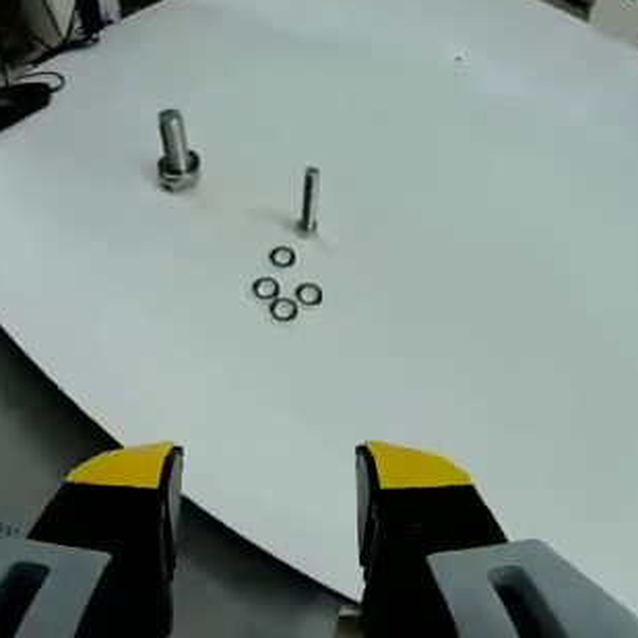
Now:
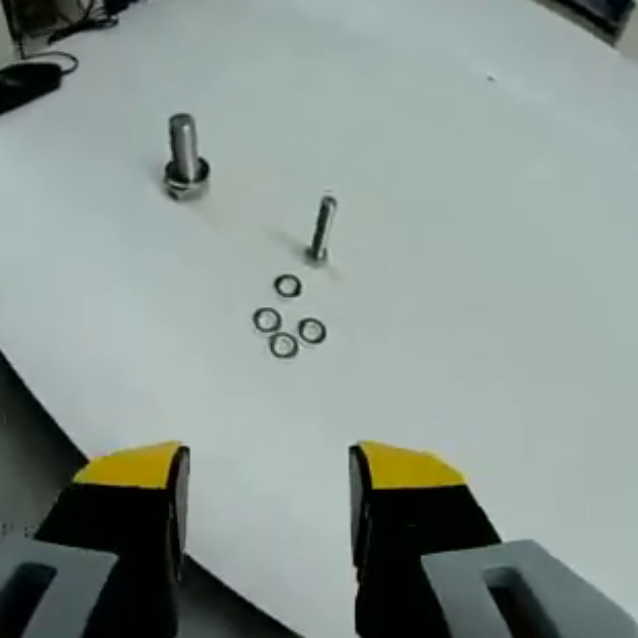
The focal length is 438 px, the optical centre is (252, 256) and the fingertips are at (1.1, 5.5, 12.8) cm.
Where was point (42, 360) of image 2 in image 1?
[56, 351]
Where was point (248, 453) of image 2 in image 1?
[256, 414]
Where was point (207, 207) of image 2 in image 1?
[200, 195]
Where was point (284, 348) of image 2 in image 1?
[284, 311]
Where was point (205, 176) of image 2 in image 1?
[196, 167]
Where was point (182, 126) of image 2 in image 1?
[171, 121]
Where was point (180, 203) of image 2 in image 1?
[174, 194]
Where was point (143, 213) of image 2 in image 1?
[136, 209]
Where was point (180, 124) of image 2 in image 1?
[169, 119]
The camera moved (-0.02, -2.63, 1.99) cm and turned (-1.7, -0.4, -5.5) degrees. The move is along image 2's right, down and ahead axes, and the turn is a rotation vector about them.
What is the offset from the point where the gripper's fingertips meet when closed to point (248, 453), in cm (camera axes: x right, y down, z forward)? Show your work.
Match in image 1: (256, 414)
Lens distortion: too large to triangulate
Depth ~ 22.7 cm
Right of the camera ~ -0.2 cm
Down from the camera ~ 11.0 cm
Offset = (right, down, depth) - fingertips = (-0.2, 11.0, 22.7) - (1.1, 5.5, 12.8) = (-1.3, 5.5, 9.9) cm
Between the fingers? no
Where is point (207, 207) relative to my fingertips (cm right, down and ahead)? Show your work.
Match in image 1: (200, 195)
Lens distortion: small
With the camera's turn undone = (200, 195) rotated by (1.7, 0.4, 5.5) degrees = (210, 177)
Disparity in y = 177 - 207 = -30 px
Pixels from centre = 177 - 256 = -79 px
Depth = (focal length * move down - pixels from centre * move ahead) / disparity = (438 * (-2.63) - (-79) * 1.99) / (-30) = (-1151.94 - (-157.21)) / (-30) = -994.73 / (-30) = 33.2 cm
Right of the camera = (x - centre x) * depth / focal length = (207 - 252) * 33.2 / 438 = -3.4 cm
Down from the camera = (y - centre y) * depth / focal length = (207 - 256) * 33.2 / 438 = -3.7 cm
Offset = (right, down, depth) - fingertips = (-3.4, -3.7, 33.2) - (1.1, 5.5, 12.8) = (-4.5, -9.2, 20.4) cm
Between the fingers? no
